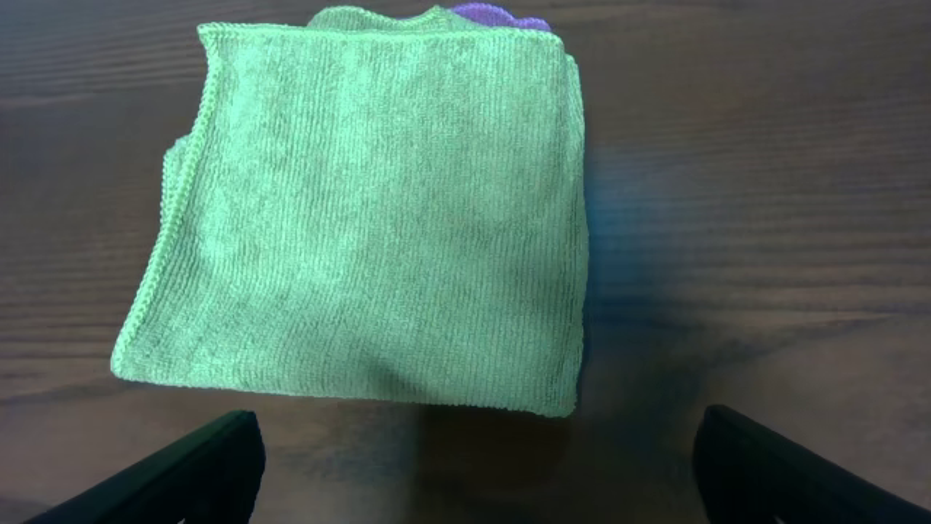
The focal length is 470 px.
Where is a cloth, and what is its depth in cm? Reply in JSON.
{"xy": [370, 261], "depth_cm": 15.8}
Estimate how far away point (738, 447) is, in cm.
7.8
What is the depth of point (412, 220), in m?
0.159
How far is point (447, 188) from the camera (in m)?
0.159
